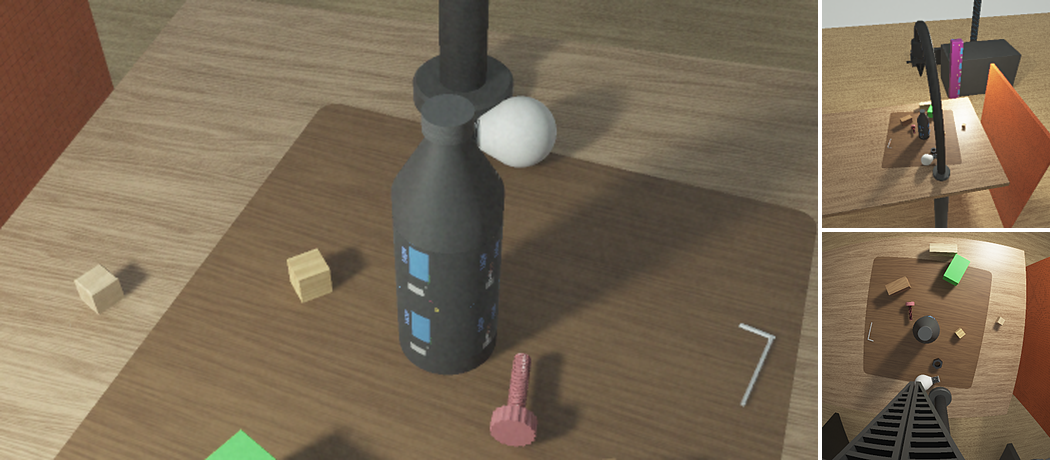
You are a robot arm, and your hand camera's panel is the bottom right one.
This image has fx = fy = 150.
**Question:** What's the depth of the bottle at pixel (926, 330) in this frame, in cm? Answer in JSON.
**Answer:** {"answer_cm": 31.8}

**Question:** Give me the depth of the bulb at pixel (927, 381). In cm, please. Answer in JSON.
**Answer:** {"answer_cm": 50.6}

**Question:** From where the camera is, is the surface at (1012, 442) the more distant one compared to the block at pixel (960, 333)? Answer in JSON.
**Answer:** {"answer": true}

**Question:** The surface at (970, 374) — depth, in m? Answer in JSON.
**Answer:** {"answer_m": 0.555}

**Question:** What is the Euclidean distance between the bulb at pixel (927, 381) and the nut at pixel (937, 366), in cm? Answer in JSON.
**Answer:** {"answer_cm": 6.5}

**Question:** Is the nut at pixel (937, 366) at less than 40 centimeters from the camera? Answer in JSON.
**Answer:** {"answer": false}

